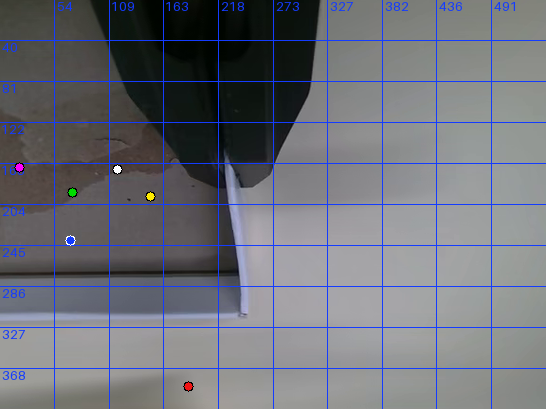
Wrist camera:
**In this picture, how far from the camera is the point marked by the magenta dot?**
approximately 105 millimeters

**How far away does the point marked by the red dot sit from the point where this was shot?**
approximately 132 millimeters

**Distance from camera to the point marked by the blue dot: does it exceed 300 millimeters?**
no

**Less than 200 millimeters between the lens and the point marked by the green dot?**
yes

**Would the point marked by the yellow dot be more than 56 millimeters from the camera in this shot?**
yes

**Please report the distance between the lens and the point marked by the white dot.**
approximately 104 millimeters

